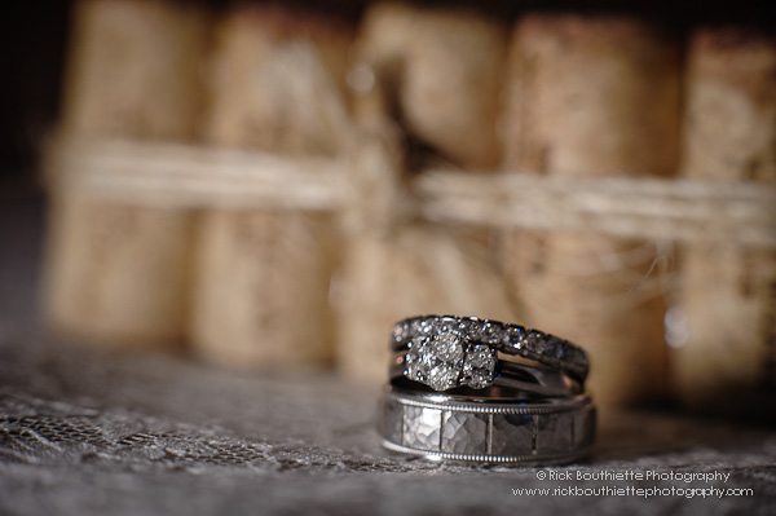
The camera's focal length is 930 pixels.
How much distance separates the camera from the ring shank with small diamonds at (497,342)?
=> 9.2 centimetres.
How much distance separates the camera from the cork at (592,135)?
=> 11.3 centimetres.
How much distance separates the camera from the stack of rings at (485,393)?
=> 9.3 centimetres.
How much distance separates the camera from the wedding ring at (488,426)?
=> 9.0 centimetres.
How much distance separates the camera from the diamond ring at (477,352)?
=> 9.2 centimetres.
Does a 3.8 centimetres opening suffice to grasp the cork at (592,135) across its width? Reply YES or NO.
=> YES.
